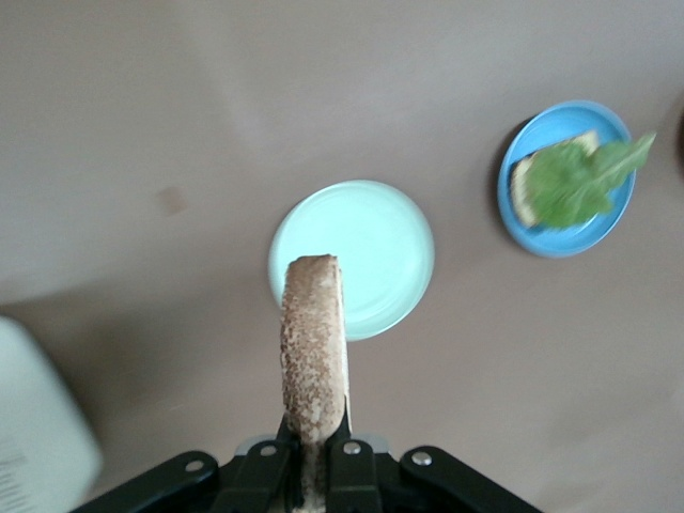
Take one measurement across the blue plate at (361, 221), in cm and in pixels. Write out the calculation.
True size ~ 20.3 cm
Opposite edges: (284, 219), (424, 291)
Size in pixels = sqrt((424 - 284)**2 + (291 - 219)**2) = 157 px
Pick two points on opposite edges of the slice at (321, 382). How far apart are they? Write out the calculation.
True size ~ 1.9 cm
Opposite edges: (283, 385), (347, 381)
Size in pixels = sqrt((347 - 283)**2 + (385 - 381)**2) = 64 px
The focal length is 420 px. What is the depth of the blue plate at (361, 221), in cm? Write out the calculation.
Depth = focal length * true size / size in pixels = 420 * 20.3 / 157 = 54.3 cm
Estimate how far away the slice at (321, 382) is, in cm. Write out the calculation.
Depth = focal length * true size / size in pixels = 420 * 1.9 / 64 = 12.5 cm
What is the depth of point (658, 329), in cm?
65.1
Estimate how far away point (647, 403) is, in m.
0.679
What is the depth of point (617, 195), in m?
0.569
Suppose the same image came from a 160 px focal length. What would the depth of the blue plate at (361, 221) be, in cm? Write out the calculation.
Depth = focal length * true size / size in pixels = 160 * 20.3 / 157 = 20.7 cm
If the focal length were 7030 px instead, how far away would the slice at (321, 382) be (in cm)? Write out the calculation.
Depth = focal length * true size / size in pixels = 7030 * 1.9 / 64 = 208.7 cm
